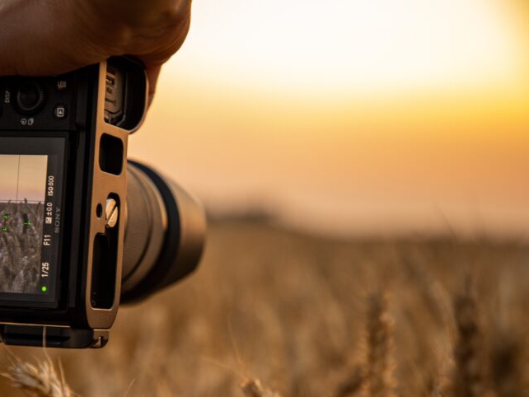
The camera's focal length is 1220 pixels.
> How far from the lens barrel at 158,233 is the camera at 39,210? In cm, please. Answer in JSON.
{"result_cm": 12.5}
